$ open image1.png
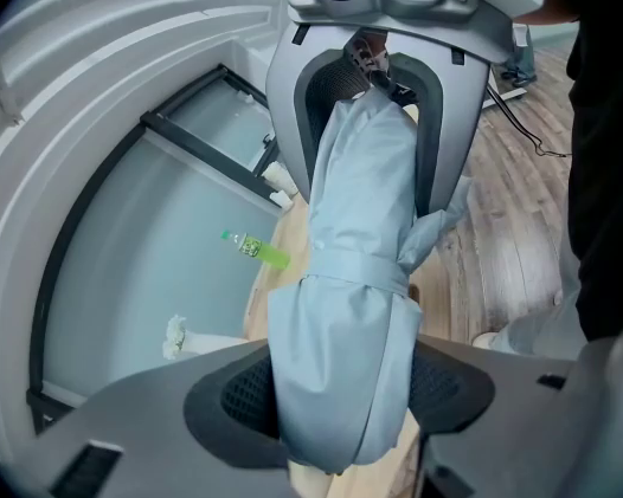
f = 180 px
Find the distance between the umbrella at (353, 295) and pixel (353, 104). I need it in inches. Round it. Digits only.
4
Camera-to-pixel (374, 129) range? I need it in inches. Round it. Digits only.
3
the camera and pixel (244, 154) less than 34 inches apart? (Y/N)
N
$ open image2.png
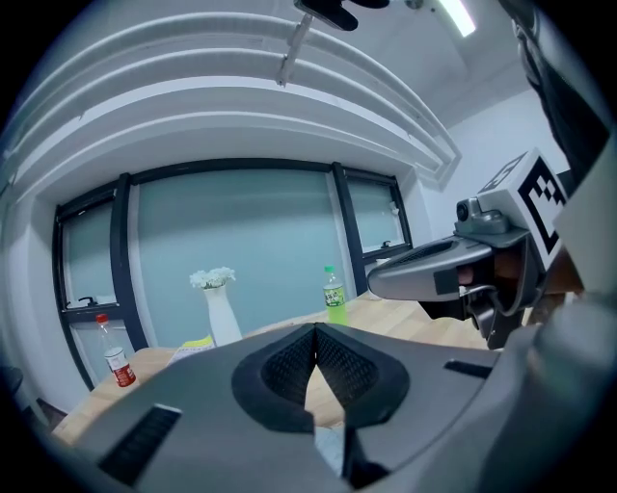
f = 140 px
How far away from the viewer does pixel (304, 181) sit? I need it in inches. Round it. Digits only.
45
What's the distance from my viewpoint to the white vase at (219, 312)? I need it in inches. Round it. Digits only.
16
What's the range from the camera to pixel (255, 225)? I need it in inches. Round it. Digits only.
37
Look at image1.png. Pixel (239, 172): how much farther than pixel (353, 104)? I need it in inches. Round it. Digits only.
42
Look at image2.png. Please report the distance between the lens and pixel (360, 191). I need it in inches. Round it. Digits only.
54
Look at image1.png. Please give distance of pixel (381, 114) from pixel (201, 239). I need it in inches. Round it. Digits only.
46
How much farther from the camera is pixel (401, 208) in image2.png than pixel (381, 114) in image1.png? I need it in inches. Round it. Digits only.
58
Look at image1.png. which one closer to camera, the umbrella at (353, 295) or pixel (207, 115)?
umbrella at (353, 295)
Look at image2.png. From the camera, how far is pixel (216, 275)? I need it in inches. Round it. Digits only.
16
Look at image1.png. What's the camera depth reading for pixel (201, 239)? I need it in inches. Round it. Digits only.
40
